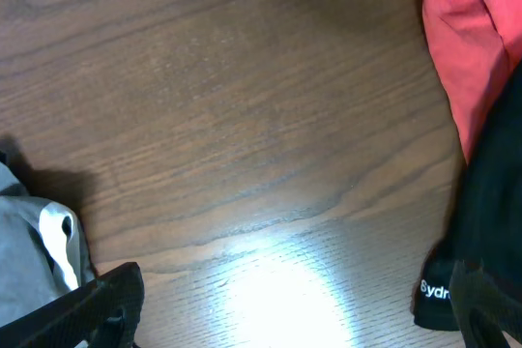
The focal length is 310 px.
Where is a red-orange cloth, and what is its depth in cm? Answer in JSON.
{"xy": [482, 32], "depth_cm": 22.7}
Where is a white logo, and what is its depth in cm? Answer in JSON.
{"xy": [442, 294], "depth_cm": 25.3}
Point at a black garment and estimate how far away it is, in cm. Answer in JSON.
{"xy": [519, 233], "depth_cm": 24.0}
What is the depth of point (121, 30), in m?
0.239
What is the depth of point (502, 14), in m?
0.221
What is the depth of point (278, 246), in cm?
26.0
